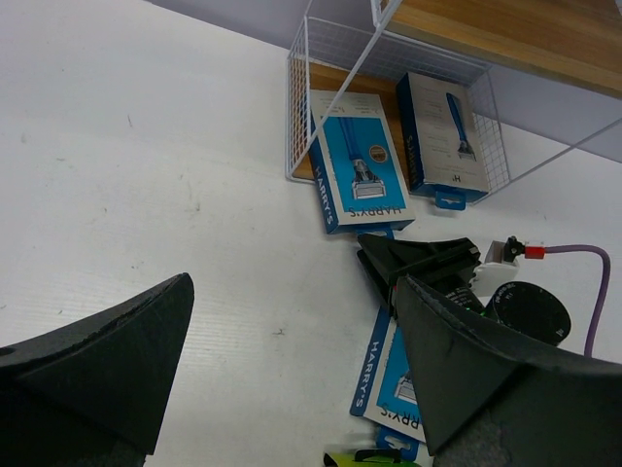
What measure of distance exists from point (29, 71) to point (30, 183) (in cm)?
14.0

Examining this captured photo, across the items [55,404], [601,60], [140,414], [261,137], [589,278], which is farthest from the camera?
[589,278]

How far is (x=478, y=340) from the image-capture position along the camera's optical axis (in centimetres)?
8.4

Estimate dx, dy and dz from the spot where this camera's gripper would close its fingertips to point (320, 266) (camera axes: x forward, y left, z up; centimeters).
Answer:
(32.1, -1.9, -1.7)

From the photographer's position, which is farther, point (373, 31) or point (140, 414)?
point (373, 31)

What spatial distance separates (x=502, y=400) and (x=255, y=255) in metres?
0.391

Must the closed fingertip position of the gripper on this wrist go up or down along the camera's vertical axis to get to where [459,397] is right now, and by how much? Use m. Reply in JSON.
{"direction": "down", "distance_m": 0.020}

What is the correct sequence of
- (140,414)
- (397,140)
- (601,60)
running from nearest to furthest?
(140,414), (601,60), (397,140)

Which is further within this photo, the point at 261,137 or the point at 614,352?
the point at 614,352

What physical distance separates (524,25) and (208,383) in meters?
0.452

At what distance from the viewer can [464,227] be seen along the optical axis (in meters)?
0.571

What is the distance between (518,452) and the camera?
0.221ft

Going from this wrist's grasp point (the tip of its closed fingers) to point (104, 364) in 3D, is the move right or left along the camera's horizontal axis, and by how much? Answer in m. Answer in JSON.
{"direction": "left", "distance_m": 0.041}

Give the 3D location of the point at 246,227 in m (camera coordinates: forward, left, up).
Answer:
(0.455, 0.074, 0.013)

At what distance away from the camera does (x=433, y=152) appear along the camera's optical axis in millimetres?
535

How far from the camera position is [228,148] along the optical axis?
1.581 feet

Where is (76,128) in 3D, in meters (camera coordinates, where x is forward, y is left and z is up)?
(0.424, 0.261, 0.122)

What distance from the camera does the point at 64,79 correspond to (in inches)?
17.27

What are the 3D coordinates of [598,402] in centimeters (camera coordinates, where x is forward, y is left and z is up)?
(4.8, -3.7, -2.1)

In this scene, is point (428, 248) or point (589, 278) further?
point (589, 278)

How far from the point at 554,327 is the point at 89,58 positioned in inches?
21.93

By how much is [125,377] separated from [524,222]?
2.169 feet

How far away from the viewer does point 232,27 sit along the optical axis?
54.6 centimetres

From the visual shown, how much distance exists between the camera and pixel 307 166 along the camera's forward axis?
49.4cm

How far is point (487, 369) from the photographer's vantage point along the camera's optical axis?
7.5cm

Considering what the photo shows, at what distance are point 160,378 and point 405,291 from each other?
3.42 inches

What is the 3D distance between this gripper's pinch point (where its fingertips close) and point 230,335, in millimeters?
283
